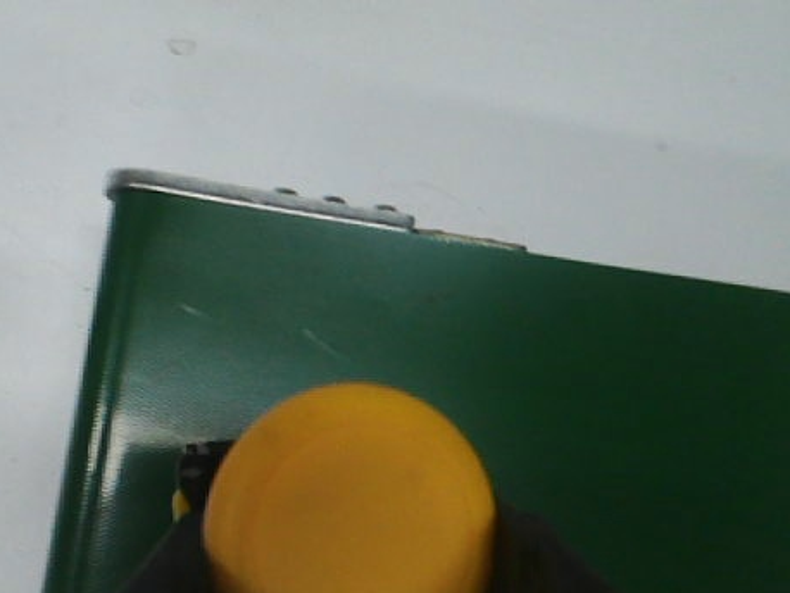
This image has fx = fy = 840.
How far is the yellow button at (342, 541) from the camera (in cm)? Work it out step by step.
True size ≈ 3.8 cm
Endpoints: (214, 575), (492, 503)
Size in pixels = sqrt((492 - 214)^2 + (575 - 503)^2) = 287 px
Depth = focal length * true size / size in pixels = 840 * 3.8 / 287 = 11.1 cm
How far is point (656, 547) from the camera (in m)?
0.23
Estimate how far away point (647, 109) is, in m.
0.32
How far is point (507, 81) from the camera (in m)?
0.32
